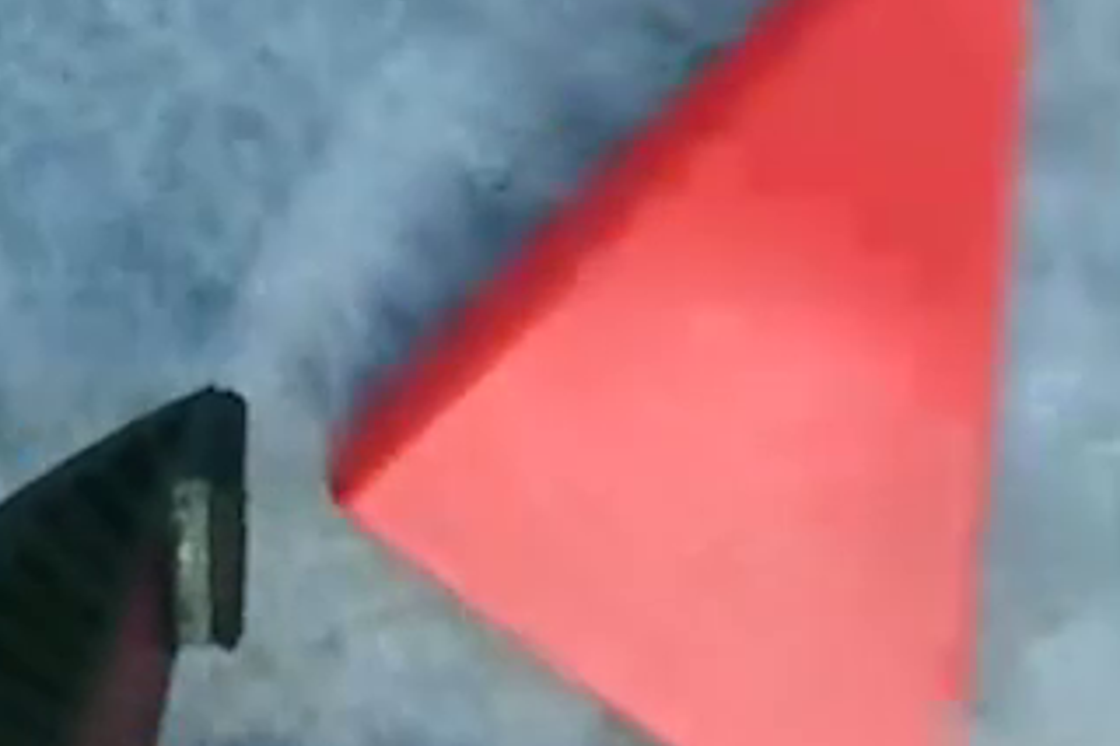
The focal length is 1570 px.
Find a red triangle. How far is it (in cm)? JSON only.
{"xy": [691, 453], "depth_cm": 11.4}
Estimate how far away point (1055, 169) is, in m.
0.12
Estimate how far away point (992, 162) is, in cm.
10.7
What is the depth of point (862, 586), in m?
0.12
